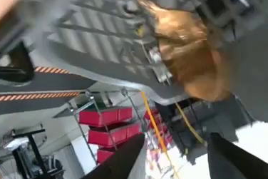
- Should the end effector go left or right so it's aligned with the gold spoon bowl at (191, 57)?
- right
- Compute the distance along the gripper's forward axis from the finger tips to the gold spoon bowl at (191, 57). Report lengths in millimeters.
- 58 millimeters
